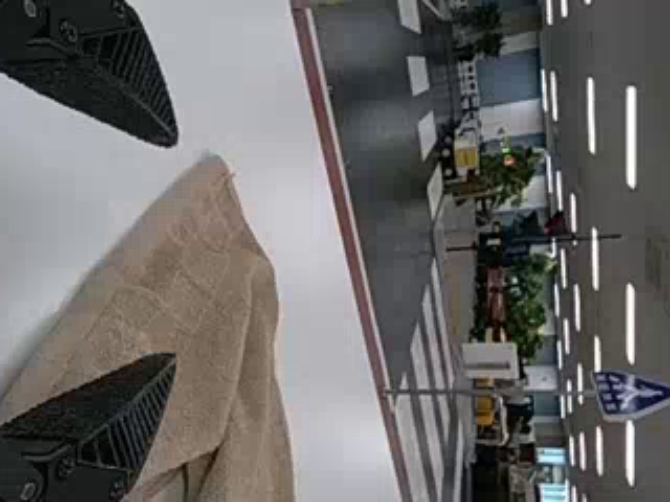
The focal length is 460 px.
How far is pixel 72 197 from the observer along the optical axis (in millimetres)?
258

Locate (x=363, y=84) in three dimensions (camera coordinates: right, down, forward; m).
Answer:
(0.246, -1.438, 3.897)

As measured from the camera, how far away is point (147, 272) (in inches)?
11.06

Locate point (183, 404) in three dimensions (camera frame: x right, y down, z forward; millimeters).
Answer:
(-90, 91, 272)

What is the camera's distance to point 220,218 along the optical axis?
37.0cm

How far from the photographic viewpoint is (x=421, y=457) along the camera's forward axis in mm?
4602

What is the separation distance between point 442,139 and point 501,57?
3.28 meters

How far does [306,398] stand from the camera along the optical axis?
0.50 metres

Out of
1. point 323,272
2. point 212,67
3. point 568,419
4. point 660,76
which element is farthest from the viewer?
point 568,419

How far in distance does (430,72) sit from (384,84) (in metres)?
3.82

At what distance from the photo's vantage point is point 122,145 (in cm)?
29.5

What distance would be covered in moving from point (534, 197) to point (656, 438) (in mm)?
5762

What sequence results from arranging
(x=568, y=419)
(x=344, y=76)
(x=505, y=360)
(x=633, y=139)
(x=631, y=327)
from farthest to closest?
(x=568, y=419)
(x=505, y=360)
(x=631, y=327)
(x=633, y=139)
(x=344, y=76)

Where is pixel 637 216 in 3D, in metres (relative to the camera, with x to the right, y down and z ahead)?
(3.859, -0.441, 5.599)

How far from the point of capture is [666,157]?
4508 millimetres

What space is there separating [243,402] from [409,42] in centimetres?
691.9

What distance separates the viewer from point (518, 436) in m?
9.42

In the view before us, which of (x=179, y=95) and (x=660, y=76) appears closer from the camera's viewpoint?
(x=179, y=95)

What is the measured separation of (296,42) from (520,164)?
908.1cm

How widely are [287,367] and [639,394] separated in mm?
3260

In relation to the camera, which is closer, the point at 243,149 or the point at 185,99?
the point at 185,99

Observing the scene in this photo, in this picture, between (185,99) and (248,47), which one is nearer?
(185,99)

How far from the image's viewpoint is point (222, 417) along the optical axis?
0.952 ft
